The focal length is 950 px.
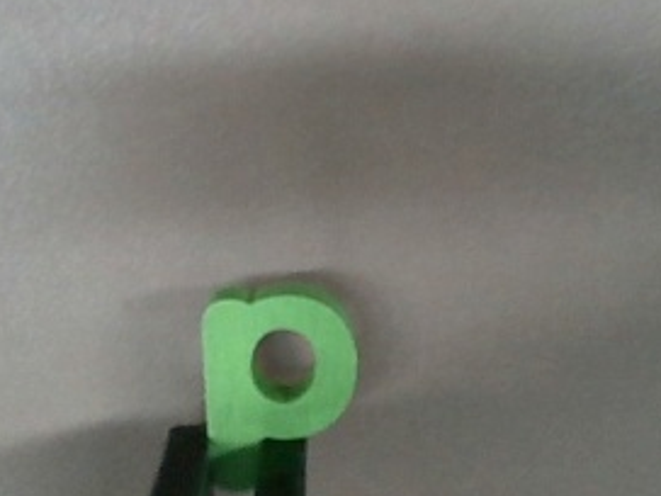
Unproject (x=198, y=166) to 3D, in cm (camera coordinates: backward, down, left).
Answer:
(-16.5, -1.5, 2.3)

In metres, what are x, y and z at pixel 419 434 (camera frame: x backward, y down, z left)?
(-0.175, 0.033, -0.016)

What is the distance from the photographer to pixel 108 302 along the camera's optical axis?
0.168m

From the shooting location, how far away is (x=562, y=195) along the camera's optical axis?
0.555 ft

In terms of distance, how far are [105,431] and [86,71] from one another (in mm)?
65

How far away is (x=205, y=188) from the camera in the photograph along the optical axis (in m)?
0.166

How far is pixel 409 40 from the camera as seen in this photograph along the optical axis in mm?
163

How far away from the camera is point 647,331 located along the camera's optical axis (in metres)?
0.174

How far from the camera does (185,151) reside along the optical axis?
165 millimetres

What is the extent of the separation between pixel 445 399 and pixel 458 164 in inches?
1.68

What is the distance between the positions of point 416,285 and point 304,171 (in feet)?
0.094

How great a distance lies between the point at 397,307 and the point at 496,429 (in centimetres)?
2.9

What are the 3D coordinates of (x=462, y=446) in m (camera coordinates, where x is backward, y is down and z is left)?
(-0.176, 0.035, -0.024)

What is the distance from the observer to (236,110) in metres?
0.164

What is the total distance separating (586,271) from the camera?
0.563ft

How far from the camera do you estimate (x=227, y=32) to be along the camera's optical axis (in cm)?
16.2

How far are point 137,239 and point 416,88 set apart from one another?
2.21 inches
